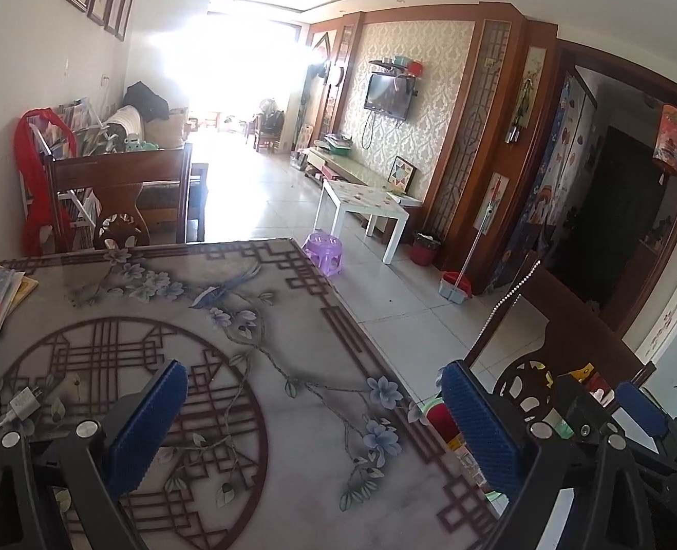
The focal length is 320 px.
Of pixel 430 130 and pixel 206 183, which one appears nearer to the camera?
pixel 206 183

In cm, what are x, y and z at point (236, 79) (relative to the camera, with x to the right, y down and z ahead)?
(-159.3, -317.0, 419.2)

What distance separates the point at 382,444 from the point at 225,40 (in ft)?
17.79

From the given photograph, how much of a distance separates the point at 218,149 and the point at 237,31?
6.735 feet

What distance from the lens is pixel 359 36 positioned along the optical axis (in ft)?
10.54

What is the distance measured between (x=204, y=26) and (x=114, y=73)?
1.26m

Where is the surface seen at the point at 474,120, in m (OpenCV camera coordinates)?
(1.108, -1.229, 2.150)

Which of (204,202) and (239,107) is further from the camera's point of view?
(239,107)

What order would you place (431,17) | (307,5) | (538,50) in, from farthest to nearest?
(307,5) > (431,17) > (538,50)

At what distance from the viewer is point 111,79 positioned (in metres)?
1.75

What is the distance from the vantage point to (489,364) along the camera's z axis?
1734 millimetres

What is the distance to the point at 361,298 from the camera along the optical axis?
78.76 inches

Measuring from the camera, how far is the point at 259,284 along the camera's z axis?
629mm

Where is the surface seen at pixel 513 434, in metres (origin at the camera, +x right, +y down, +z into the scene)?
(0.051, 0.045, 0.072)

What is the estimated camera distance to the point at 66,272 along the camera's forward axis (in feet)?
1.58

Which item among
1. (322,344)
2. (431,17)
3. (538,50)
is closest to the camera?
(322,344)

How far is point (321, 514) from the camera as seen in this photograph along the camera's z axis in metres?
0.29

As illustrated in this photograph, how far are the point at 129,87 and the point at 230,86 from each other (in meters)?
2.11

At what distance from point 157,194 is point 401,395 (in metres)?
1.97

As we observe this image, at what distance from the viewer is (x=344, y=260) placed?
2369 millimetres

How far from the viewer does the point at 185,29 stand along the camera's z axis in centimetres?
235.9

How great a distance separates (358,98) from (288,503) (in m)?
4.00

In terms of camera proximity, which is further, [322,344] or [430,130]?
[430,130]
